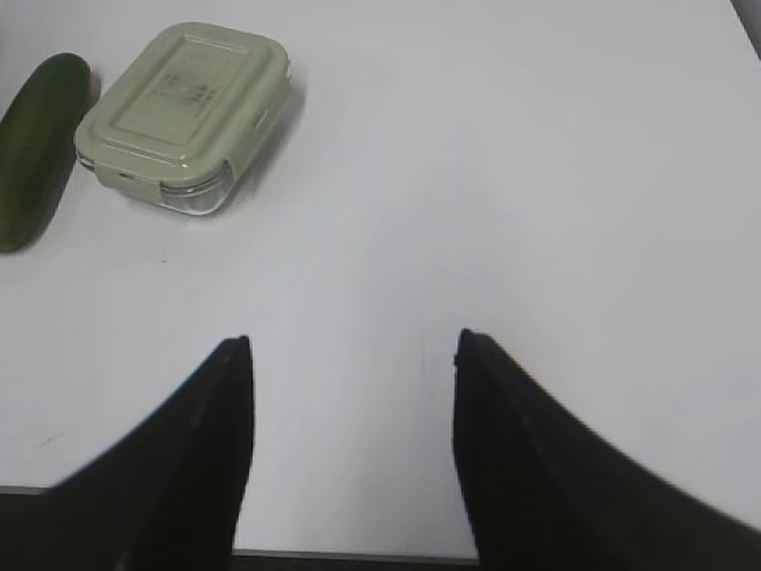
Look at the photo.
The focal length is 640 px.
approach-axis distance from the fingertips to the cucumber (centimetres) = 29.7
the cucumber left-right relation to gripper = left
